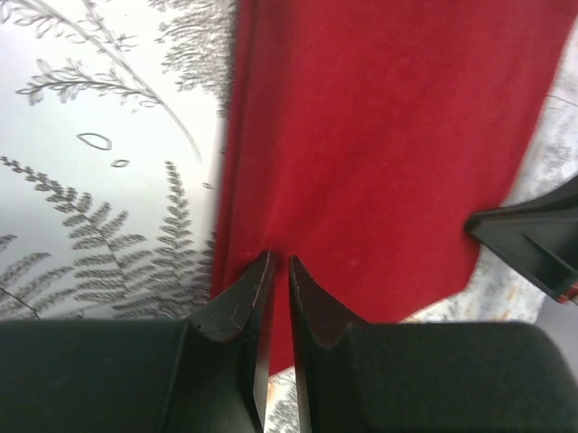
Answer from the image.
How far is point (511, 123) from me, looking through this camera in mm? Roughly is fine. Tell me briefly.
The picture puts point (511, 123) at a depth of 249mm.
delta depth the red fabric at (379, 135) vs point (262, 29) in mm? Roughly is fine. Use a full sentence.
How much farther the red fabric at (379, 135) is than point (262, 29) from the camera: 50mm.
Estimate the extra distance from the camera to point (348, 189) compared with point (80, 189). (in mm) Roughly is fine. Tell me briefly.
Point (348, 189) is farther from the camera than point (80, 189) by 61mm.
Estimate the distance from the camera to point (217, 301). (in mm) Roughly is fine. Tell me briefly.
Measured from the camera, point (217, 301) is 93mm away.
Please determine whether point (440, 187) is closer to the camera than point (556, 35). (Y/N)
Y
